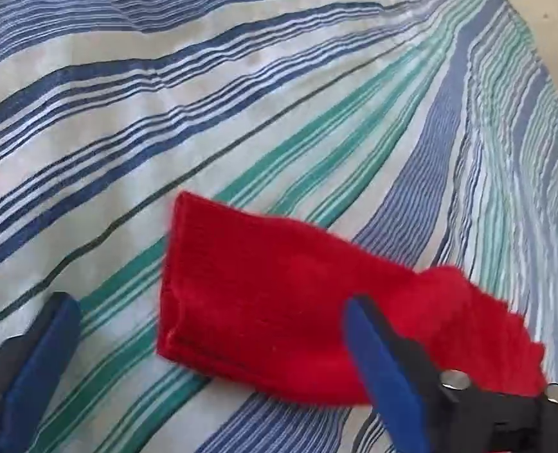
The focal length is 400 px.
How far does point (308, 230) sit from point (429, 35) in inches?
23.29

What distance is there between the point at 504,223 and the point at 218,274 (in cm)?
46.0

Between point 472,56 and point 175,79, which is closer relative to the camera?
point 175,79

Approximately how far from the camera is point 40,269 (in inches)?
3.82

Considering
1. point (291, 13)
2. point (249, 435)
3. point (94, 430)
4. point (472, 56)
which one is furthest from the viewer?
point (472, 56)

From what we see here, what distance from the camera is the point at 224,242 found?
0.14 metres

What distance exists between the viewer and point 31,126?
10.6 cm

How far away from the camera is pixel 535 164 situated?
105.0cm

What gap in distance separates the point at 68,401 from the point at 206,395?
0.151 feet

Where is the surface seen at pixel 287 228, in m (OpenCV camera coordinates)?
(0.004, 0.001, 0.160)

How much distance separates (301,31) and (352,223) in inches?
5.33

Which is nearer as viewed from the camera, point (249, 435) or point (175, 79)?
point (249, 435)

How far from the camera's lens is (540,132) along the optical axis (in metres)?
1.12

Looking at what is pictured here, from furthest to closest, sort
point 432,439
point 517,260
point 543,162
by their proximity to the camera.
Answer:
point 543,162 > point 517,260 > point 432,439

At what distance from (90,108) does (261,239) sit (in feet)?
0.26

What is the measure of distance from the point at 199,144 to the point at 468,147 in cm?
42.8

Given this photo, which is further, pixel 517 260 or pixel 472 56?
pixel 472 56

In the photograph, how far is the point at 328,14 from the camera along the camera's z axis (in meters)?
0.28

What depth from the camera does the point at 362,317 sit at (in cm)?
10.6

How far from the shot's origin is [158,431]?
10.6 cm

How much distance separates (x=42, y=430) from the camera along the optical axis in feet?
0.27

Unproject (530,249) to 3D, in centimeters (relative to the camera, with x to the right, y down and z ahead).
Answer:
(43.2, 4.7, 57.9)

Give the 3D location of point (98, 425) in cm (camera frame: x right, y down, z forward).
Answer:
(-4.8, 5.8, 9.4)
